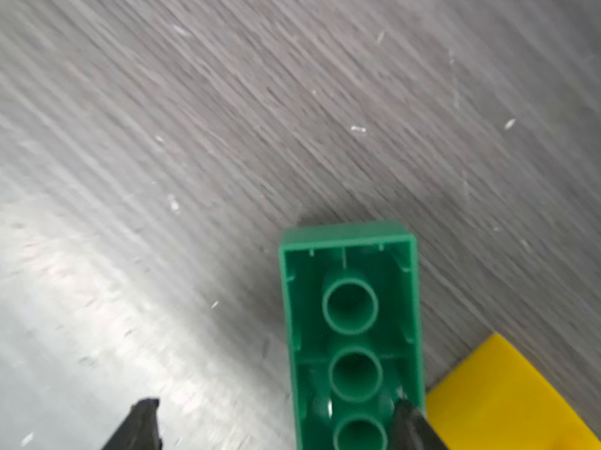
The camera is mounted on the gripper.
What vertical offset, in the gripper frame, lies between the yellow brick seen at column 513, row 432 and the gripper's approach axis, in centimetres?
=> down by 1.6
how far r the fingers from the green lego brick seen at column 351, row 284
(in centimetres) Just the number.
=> 3.3
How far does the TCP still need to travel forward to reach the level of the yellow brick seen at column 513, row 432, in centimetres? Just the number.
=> 0.8
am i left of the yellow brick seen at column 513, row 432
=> yep
